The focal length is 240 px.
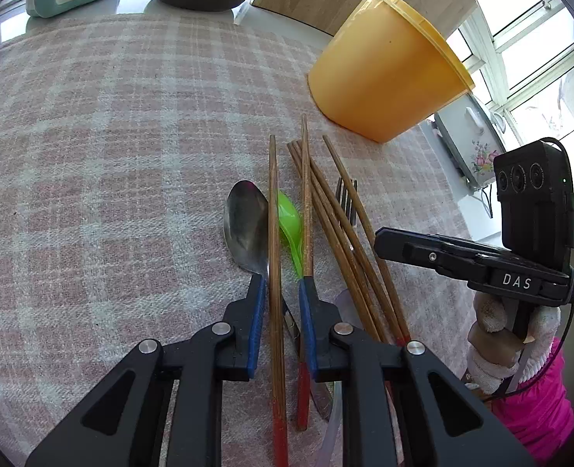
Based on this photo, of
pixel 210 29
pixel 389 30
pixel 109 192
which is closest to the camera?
pixel 109 192

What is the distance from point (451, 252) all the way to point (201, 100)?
199 mm

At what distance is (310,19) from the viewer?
33.3cm

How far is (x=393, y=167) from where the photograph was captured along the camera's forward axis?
0.261m

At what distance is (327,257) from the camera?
0.532ft

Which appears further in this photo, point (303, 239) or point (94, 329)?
point (303, 239)

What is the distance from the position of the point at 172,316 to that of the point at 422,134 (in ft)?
1.559

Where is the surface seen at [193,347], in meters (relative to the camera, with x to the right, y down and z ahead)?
(-0.029, 0.037, 0.066)

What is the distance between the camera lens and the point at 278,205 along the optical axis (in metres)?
0.143

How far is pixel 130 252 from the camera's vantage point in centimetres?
10.0

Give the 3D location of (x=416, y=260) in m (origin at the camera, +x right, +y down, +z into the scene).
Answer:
(0.081, 0.017, 0.133)

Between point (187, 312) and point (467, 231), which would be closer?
point (187, 312)

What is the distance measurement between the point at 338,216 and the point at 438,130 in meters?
0.561

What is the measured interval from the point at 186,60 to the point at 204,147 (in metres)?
0.102

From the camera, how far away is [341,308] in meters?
0.153

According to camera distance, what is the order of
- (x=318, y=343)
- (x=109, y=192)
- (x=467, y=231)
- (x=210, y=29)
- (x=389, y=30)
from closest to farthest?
1. (x=318, y=343)
2. (x=109, y=192)
3. (x=389, y=30)
4. (x=210, y=29)
5. (x=467, y=231)

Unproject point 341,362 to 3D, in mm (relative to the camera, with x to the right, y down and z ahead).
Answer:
(18, 42, 68)

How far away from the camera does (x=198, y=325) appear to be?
0.352 ft

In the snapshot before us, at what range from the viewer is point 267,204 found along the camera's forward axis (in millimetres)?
139

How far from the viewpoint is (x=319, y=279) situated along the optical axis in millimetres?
153

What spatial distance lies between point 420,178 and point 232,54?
0.288 m

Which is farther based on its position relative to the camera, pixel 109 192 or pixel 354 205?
pixel 354 205

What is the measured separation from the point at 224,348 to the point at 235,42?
11.04 inches
